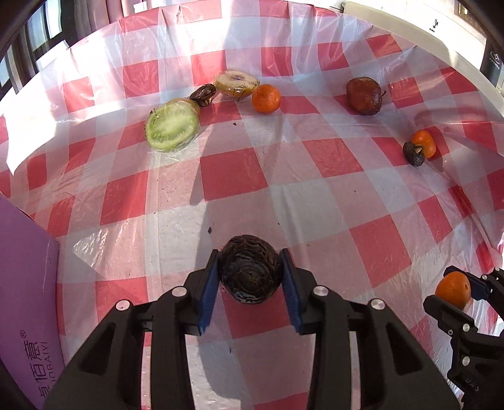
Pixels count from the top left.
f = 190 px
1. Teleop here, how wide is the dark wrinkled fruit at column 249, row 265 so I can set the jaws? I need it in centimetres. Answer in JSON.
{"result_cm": 3.8}
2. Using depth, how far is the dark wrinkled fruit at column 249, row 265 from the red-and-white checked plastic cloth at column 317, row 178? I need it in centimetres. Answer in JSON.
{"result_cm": 11.8}
